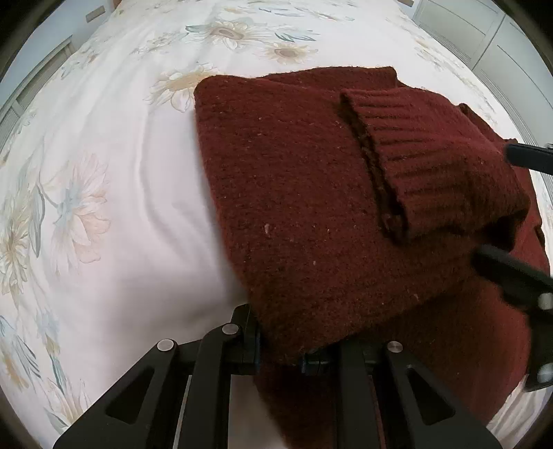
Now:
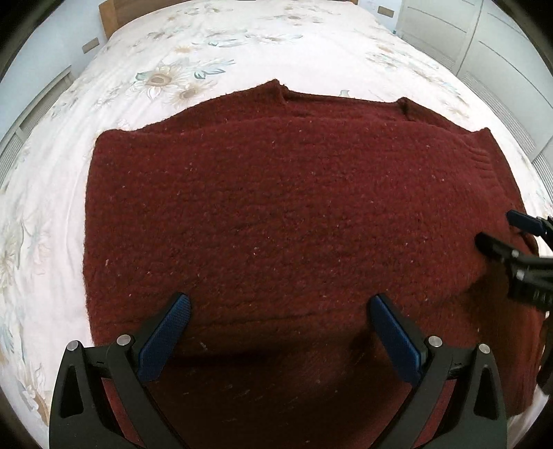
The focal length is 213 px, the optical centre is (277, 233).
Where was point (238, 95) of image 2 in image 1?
[365, 71]
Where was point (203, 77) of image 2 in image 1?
[290, 40]
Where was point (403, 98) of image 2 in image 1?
[462, 104]
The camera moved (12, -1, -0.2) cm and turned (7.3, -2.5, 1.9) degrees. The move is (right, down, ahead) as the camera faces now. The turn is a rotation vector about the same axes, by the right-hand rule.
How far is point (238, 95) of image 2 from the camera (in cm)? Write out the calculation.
Match in image 1: (365, 71)
Lens distortion: too large to triangulate
Estimated depth ≈ 16.4 cm
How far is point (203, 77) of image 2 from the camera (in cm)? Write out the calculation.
Match in image 1: (290, 40)
Lens distortion: too large to triangulate
Estimated depth ≈ 22.3 cm
